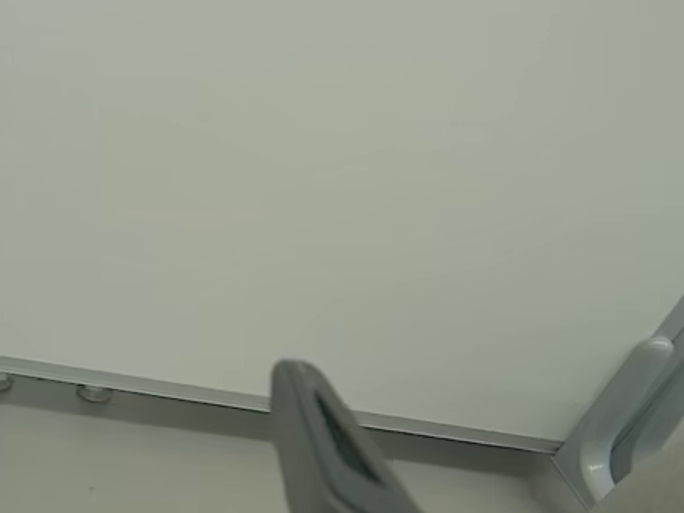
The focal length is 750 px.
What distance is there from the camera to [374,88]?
2.208ft

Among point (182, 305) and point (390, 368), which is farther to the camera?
point (390, 368)

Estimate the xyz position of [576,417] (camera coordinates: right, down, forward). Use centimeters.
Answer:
(26.2, 18.8, 96.2)

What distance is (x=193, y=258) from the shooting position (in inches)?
27.60

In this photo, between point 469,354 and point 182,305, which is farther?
point 469,354

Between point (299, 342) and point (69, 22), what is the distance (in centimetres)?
38.7

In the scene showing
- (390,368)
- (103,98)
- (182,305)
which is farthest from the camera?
(390,368)

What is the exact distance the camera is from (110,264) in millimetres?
677

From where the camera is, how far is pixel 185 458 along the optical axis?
795mm

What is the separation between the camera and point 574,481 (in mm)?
958

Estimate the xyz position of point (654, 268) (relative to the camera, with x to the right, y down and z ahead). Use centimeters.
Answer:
(30.1, 1.6, 87.0)

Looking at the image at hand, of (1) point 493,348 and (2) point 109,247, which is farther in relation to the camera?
(1) point 493,348

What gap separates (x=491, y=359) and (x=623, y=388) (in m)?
0.162

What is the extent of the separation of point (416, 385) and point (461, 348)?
0.060 m

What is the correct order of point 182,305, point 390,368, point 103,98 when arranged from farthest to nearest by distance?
point 390,368
point 182,305
point 103,98

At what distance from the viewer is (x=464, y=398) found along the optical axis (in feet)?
2.946

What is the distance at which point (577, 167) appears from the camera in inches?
30.63

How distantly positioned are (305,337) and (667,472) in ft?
1.057

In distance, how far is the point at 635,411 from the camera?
959mm

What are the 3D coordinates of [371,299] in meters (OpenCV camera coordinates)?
(0.028, 0.043, 0.787)

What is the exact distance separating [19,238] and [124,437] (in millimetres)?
271

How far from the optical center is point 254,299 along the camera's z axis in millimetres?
746

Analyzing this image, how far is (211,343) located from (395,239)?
201 mm
